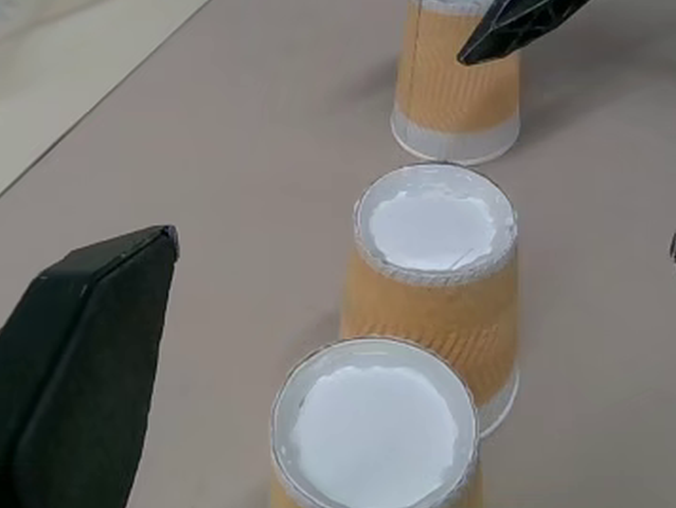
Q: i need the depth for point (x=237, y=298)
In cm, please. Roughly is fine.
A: Approx. 32 cm
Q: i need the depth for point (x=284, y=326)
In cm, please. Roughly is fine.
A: Approx. 31 cm
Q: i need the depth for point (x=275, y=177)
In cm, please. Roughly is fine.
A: Approx. 37 cm
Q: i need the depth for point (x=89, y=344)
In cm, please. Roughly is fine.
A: Approx. 7 cm
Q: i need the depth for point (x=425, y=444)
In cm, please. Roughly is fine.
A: Approx. 18 cm
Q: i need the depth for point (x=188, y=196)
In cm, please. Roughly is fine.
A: Approx. 37 cm
